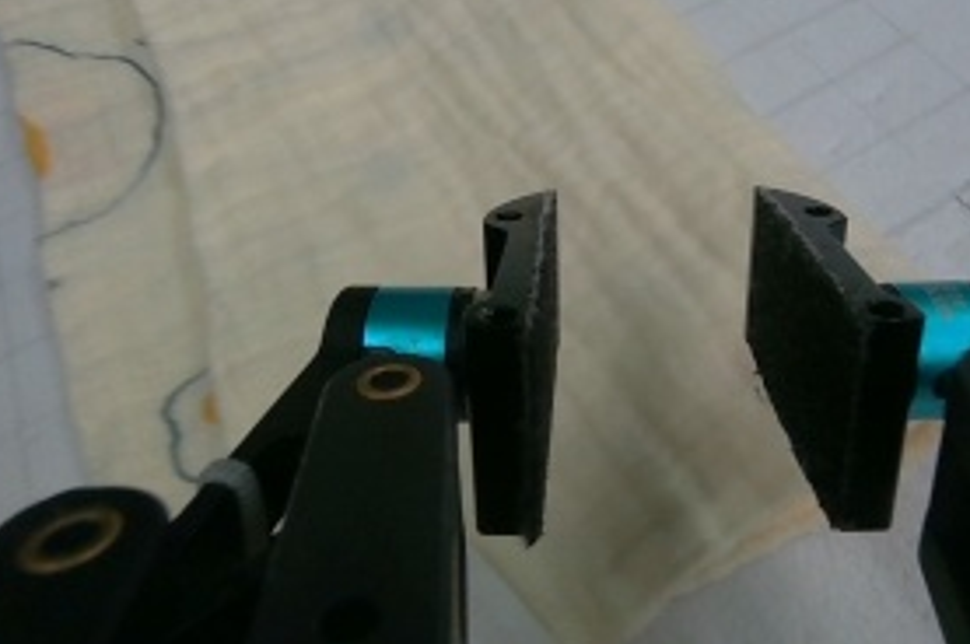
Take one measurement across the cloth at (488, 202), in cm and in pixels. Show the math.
True span ≈ 16.7 cm
Endpoints: (54, 301), (775, 138)
Span in the image = sqrt((775 - 54)^2 + (301 - 138)^2) = 739 px
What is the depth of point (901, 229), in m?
0.157
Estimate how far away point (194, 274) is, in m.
0.169
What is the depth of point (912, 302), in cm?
7.6
